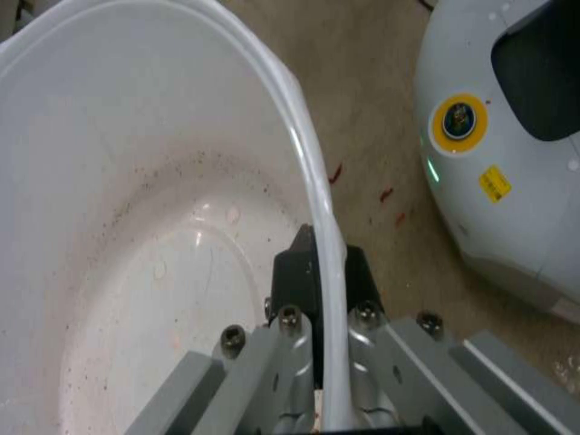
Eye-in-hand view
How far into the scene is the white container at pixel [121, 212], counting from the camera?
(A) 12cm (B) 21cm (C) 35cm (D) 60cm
(B) 21cm
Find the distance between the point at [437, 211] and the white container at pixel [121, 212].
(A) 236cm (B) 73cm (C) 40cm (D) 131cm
(B) 73cm
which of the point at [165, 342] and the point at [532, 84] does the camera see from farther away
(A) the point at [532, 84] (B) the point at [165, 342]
(A) the point at [532, 84]
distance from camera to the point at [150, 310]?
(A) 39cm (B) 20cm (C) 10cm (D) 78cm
(B) 20cm
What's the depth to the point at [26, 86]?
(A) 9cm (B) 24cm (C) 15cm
(C) 15cm
